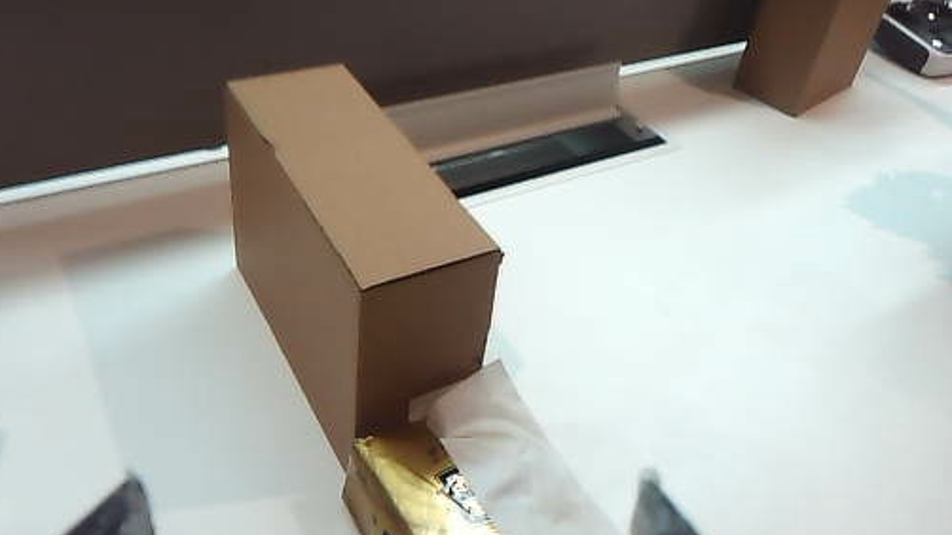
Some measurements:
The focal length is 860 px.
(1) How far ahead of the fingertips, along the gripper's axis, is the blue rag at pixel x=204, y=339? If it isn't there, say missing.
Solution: missing
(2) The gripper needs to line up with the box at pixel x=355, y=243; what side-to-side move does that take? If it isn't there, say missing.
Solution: 2.4 inches to the left.
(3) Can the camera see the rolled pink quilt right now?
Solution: No.
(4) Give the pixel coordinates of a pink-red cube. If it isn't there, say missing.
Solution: missing
